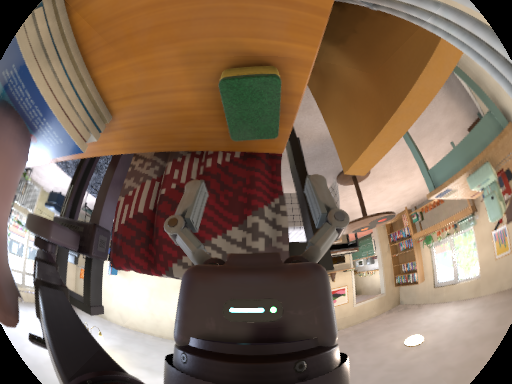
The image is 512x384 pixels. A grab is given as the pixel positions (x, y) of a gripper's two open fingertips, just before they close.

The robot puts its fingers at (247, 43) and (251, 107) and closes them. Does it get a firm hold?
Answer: No

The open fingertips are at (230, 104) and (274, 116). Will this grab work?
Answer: No

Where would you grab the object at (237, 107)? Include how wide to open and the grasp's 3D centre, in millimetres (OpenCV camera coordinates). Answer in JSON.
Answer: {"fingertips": [[218, 104], [286, 100]], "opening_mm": 86, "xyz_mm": [-5, -114, 197]}

